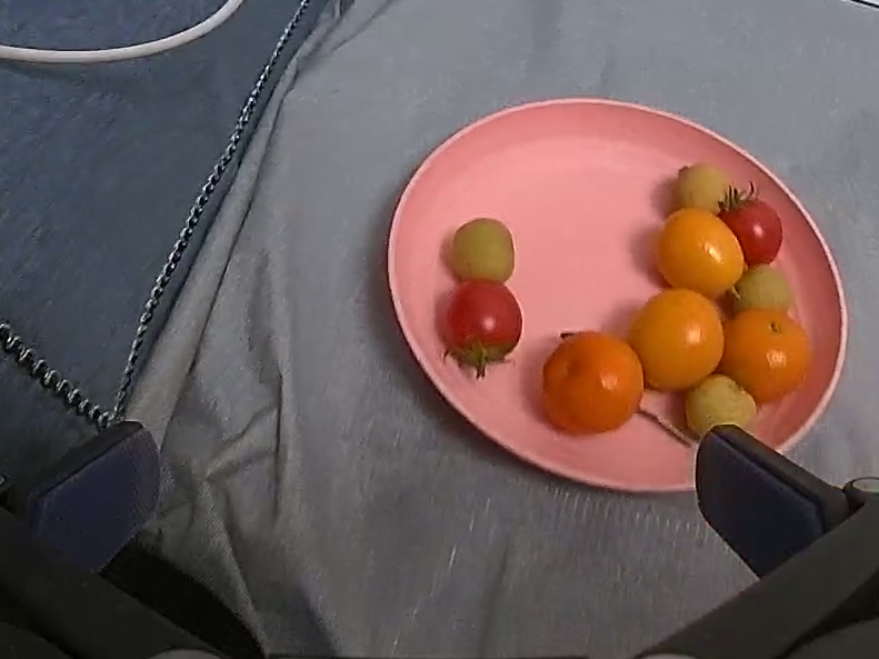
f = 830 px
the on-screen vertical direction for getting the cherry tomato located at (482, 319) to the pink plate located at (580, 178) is up
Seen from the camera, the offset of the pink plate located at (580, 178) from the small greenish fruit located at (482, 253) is 5 cm right, 3 cm up and 5 cm forward.
